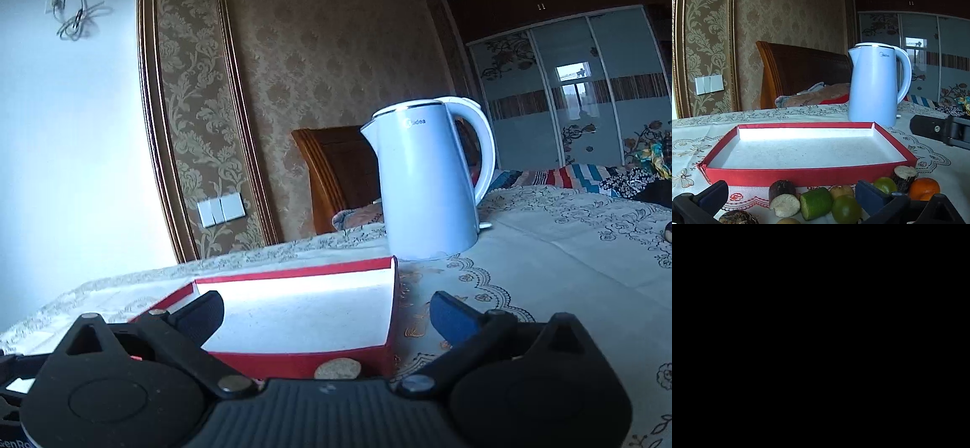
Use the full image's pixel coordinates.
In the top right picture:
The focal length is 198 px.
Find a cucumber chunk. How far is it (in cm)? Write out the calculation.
Pixel: (817, 203)
Opposite edges: (800, 209), (832, 196)
Span in pixels = √((832 − 800)² + (209 − 196)²) = 35 px
True span ≈ 3.8 cm
Depth = focal length × true span / span in pixels = 198 × 3.8 / 35 = 21.5 cm
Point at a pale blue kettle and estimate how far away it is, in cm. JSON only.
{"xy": [876, 85], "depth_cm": 48.4}
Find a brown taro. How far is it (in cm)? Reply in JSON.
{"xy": [739, 222], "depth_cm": 17.7}
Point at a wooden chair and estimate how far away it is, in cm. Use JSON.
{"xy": [802, 70], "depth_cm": 160.1}
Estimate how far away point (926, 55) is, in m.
2.725
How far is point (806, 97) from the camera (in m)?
1.295
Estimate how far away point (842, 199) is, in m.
0.198
